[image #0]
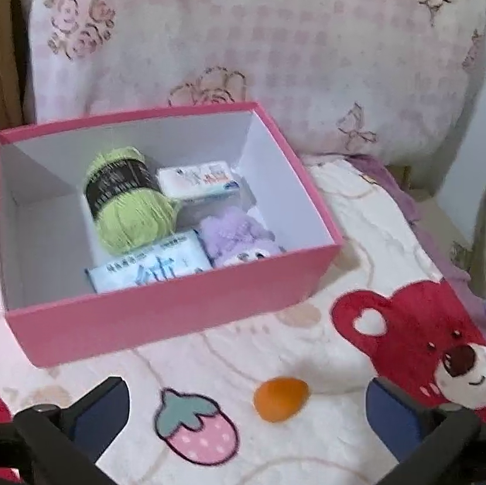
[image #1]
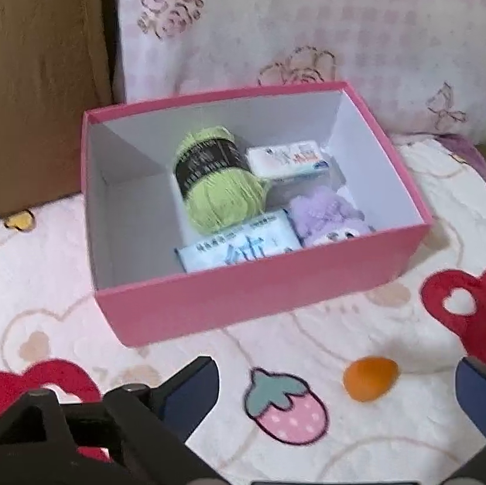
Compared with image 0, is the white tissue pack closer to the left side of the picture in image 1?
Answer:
no
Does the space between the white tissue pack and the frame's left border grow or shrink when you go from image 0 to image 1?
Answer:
grow
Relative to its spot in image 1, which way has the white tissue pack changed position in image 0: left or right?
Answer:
left
